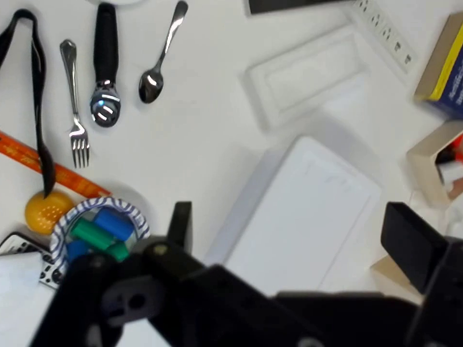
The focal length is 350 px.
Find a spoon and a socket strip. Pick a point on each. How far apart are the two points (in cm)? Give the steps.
Spoon: at (152, 78), depth ≈ 55.6 cm
Socket strip: at (370, 16), depth ≈ 67.7 cm
Gap across the image ≈ 42.3 cm
Depth gap = 67.7 - 55.6 = 12.1 cm
Total distance = sqrt(gap across the image^2 + depth gap^2) = sqrt(42.3^2 + 12.1^2) = 44.0 cm
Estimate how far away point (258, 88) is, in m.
0.633
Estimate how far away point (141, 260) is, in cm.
11.2
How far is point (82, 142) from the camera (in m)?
0.553
